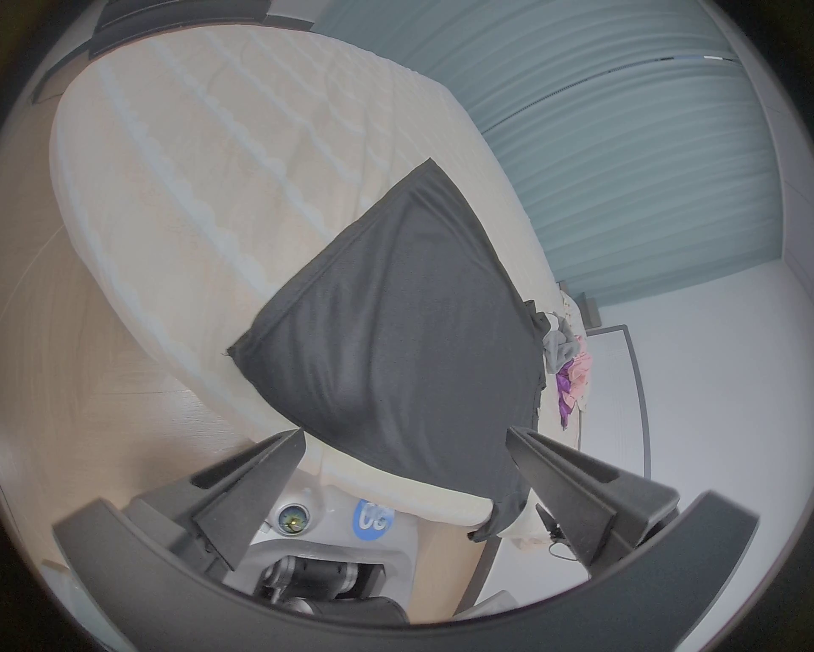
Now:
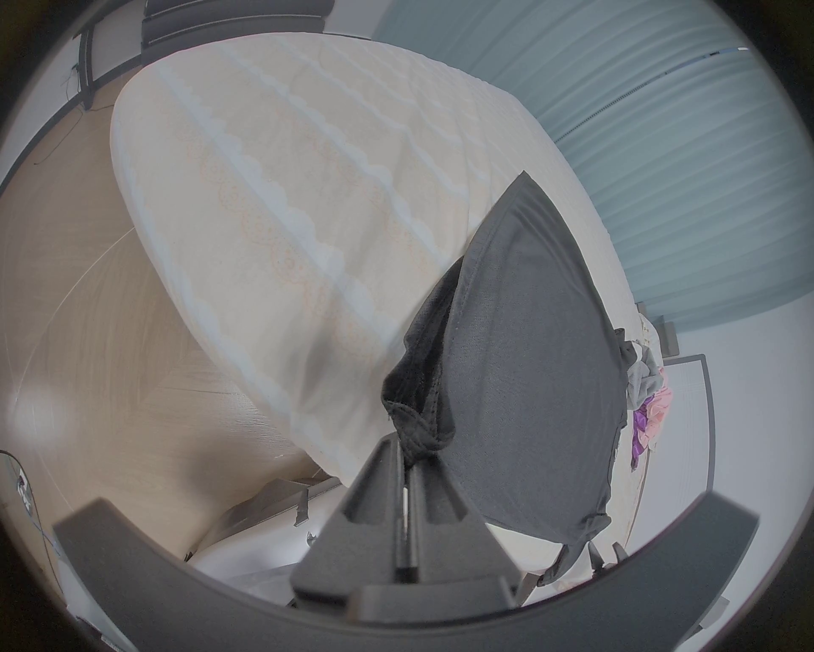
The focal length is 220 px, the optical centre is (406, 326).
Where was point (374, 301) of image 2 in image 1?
[264, 273]
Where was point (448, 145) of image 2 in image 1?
[350, 135]
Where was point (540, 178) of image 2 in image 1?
[450, 164]
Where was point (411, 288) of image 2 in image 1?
[298, 261]
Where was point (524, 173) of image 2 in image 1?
[430, 160]
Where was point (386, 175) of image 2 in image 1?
[282, 166]
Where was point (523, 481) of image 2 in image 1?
[426, 430]
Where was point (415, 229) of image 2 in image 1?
[305, 212]
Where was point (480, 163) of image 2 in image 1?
[382, 151]
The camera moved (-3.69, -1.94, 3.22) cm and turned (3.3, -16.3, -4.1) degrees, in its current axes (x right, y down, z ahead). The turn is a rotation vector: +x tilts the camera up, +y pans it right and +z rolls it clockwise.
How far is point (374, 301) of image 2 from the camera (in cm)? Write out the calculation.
Same point in image 1: (264, 273)
Lens distortion: too large to triangulate
Depth ~ 13.3 cm
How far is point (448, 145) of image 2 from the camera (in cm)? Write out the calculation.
Same point in image 1: (350, 135)
Lens distortion: too large to triangulate
Depth ~ 21.5 cm
